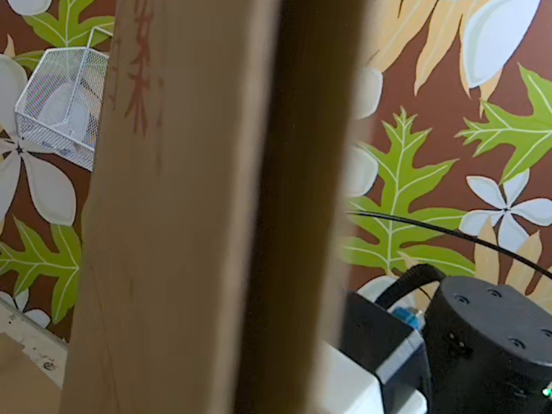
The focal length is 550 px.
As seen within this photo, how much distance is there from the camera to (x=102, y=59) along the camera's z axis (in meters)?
0.739

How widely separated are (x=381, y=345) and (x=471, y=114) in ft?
1.880

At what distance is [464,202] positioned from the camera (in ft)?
2.432

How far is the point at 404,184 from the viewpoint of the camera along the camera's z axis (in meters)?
0.742

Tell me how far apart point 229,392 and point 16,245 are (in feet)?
2.841

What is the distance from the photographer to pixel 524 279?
75.6cm

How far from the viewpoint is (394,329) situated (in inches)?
7.92

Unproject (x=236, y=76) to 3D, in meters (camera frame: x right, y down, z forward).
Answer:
(-0.005, -0.014, 0.064)

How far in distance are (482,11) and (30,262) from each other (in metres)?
0.706

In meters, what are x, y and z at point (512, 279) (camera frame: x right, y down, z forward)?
(0.274, 0.078, 0.758)

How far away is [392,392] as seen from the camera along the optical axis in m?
0.198

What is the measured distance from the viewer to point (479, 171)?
0.732 metres

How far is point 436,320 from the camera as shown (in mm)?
286

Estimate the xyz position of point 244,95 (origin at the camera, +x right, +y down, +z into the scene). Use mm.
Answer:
(-4, -12, 63)

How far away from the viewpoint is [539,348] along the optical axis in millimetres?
278
